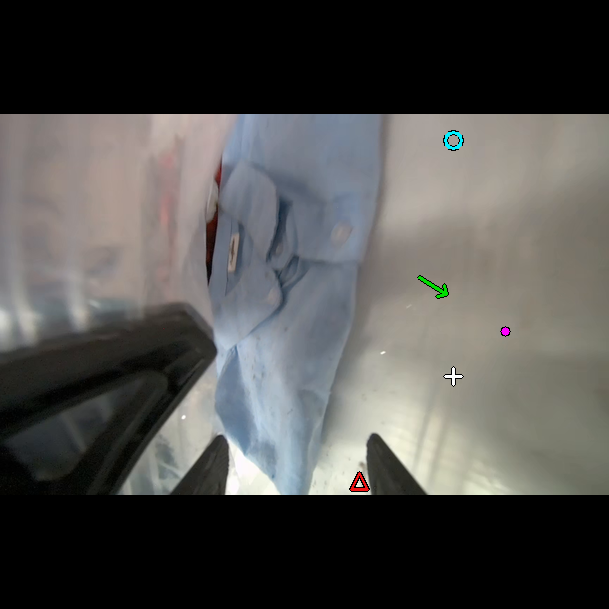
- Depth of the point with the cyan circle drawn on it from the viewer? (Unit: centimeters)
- 11.2 cm
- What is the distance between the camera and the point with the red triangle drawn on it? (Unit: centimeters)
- 14.4 cm
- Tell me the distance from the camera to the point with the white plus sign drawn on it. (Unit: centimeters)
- 11.1 cm
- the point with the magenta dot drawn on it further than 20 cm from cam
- no
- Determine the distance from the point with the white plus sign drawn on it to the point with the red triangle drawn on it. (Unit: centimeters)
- 8.5 cm
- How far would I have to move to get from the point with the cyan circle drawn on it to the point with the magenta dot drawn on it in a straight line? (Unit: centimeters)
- 8.1 cm
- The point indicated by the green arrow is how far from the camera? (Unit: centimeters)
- 11.3 cm
